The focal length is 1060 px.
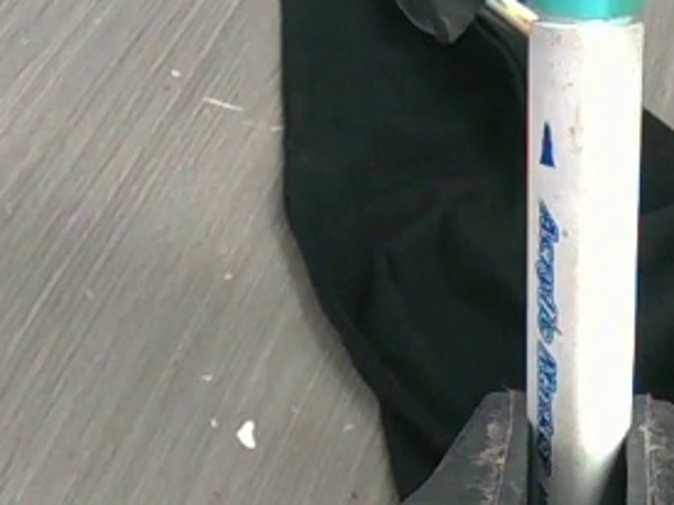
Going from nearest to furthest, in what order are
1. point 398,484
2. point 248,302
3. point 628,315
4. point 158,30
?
point 628,315
point 398,484
point 248,302
point 158,30

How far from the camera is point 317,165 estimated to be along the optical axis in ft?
1.509

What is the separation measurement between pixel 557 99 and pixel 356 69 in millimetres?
388

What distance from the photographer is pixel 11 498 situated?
38.8 cm

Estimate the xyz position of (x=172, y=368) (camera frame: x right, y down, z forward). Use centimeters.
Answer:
(-5.9, 4.4, 41.8)

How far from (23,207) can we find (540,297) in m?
0.360

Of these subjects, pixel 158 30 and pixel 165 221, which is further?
pixel 158 30

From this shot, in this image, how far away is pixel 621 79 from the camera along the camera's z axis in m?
0.108

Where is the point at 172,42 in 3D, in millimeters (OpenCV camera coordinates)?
(-68, -92, 498)

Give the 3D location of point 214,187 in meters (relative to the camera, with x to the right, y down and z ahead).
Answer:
(-0.048, -0.026, 0.462)

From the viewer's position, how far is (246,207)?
1.504 ft

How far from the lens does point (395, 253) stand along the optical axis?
0.432 meters

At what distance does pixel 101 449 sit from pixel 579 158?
1.048 ft

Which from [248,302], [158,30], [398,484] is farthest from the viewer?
[158,30]

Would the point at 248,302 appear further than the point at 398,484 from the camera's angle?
Yes

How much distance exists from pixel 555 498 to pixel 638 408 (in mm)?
17

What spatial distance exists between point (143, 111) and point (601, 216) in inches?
15.17

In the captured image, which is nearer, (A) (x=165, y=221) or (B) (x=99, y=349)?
(B) (x=99, y=349)

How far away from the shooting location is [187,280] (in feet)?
1.438

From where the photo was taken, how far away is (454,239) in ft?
1.442

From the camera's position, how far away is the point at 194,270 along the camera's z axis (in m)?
0.440

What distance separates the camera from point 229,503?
1.290 ft

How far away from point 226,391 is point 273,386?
17mm
